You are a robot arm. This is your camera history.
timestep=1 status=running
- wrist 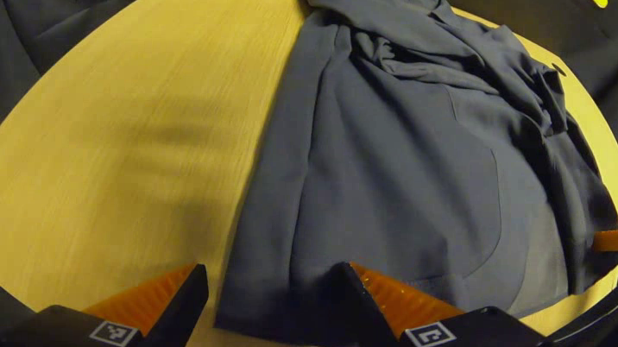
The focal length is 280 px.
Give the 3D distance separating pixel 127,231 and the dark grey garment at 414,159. 8.3 inches
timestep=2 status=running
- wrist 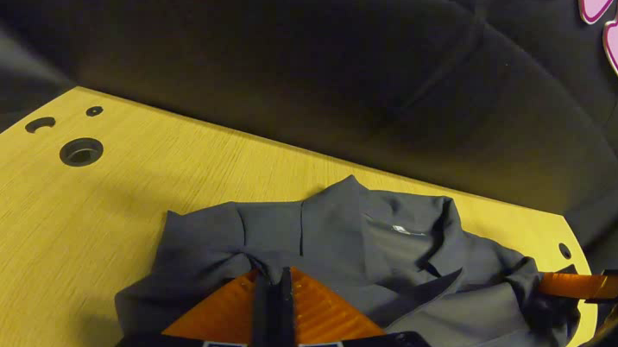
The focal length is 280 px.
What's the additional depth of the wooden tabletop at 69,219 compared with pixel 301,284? 1.7 inches
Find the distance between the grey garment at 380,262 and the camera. 9.6 inches
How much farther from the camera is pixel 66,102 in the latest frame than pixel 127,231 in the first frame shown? 5.2 inches
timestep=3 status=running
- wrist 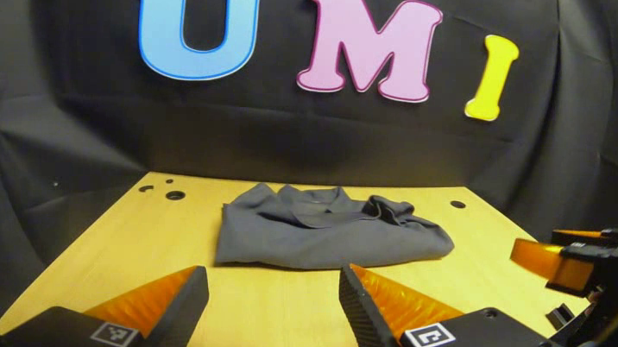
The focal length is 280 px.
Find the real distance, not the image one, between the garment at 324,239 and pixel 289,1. 23.4 inches
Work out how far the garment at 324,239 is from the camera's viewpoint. 20.6 inches
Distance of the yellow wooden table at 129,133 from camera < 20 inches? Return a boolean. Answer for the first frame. True
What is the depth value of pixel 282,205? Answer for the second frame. 10.5 inches
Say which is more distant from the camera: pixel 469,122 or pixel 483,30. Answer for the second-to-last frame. Pixel 469,122
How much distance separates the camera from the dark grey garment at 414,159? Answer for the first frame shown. 7.9 inches
